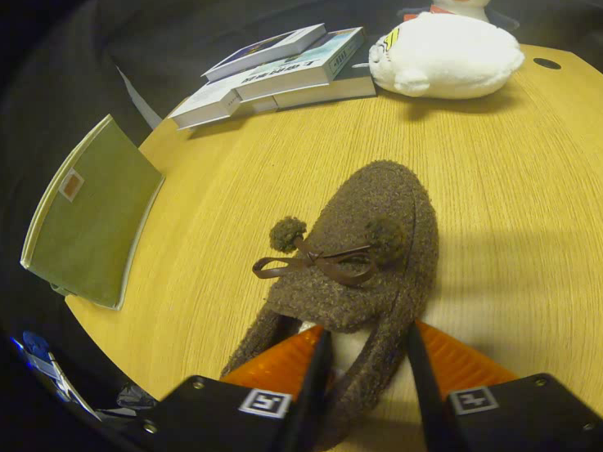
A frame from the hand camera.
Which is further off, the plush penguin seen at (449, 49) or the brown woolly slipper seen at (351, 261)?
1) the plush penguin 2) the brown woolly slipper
1
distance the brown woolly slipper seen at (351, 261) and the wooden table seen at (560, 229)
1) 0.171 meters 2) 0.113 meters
1
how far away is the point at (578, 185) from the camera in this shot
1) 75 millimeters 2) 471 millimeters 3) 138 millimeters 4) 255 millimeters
3
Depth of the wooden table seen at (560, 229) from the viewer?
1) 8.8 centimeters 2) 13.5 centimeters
2
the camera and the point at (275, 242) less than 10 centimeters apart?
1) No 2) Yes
1
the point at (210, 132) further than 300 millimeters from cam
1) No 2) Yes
2
